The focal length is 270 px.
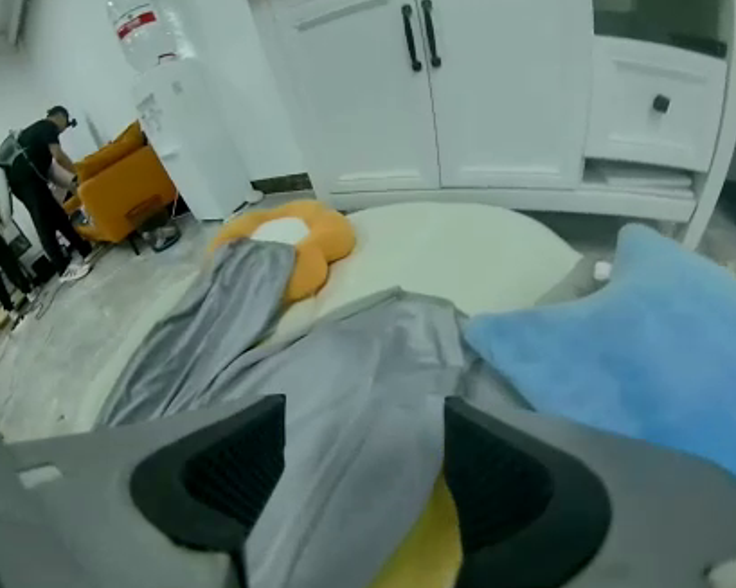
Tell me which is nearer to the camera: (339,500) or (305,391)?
(339,500)

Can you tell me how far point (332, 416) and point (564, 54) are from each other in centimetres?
63.4

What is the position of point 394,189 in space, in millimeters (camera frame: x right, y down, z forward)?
(67, -253, 631)

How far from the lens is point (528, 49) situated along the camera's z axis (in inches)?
12.58

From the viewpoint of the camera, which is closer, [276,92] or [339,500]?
[339,500]

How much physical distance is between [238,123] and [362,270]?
127.6cm

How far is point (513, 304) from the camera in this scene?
33.6 centimetres

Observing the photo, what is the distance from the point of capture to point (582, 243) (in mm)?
561

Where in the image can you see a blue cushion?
(664, 365)

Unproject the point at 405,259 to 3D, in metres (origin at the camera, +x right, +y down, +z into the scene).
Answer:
(0.065, -0.058, 0.462)

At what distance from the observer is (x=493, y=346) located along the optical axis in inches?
9.57

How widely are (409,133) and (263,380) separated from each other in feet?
1.77

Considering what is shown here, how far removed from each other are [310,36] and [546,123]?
0.50 meters

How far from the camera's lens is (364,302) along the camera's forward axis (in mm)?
412

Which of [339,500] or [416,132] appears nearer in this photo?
[339,500]

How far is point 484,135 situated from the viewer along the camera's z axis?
467 mm

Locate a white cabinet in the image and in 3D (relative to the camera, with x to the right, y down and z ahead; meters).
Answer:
(502, 60), at (0.242, -0.401, 0.350)

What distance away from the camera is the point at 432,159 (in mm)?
545

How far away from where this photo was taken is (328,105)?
0.52m
